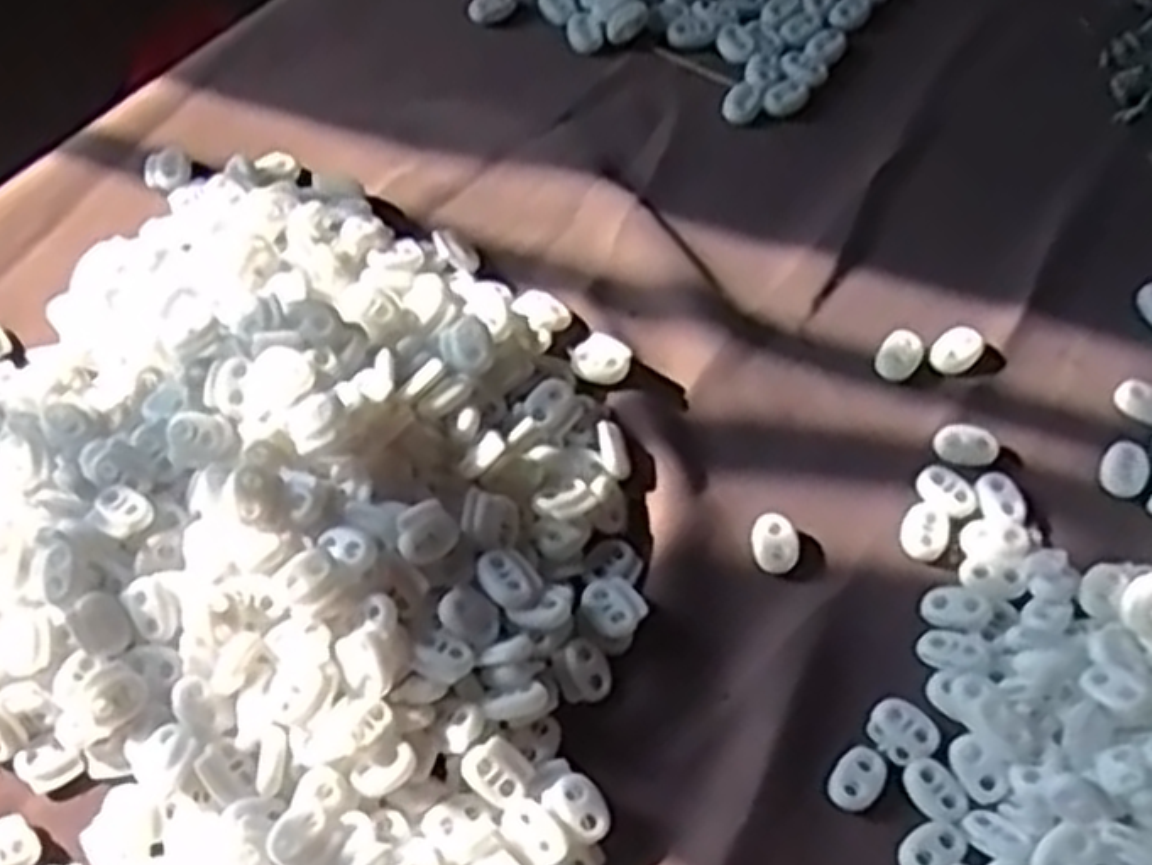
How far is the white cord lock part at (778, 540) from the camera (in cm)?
44.2
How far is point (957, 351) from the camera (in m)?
0.476
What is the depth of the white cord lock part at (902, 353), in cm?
47.9
